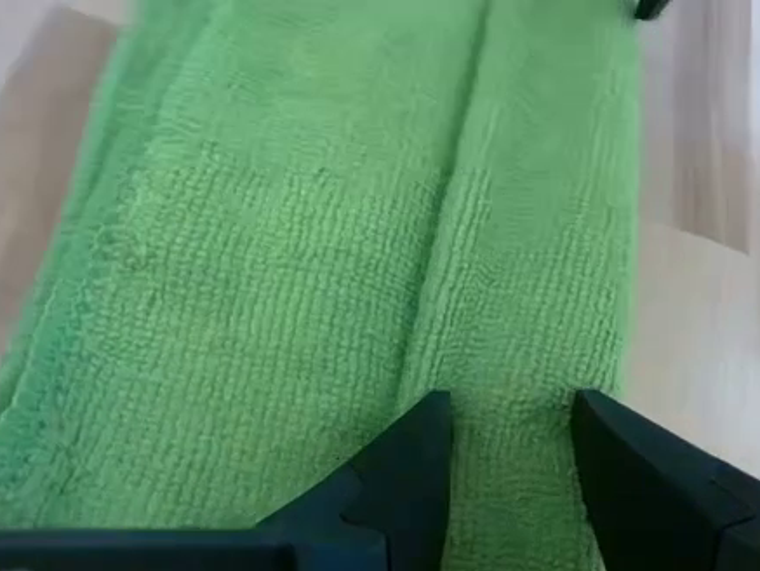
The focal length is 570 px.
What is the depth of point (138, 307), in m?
0.104
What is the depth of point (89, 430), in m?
0.098
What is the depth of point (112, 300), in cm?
10.3
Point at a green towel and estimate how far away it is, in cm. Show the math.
Position in the image: (343, 242)
Edges: (36, 283), (625, 317)
Apparent span = sqrt((625 - 36)**2 + (317 - 283)**2) = 590 px
Real span ~ 11.5 cm
Depth = focal length * real span / apparent span = 570 * 11.5 / 590 = 11.1 cm
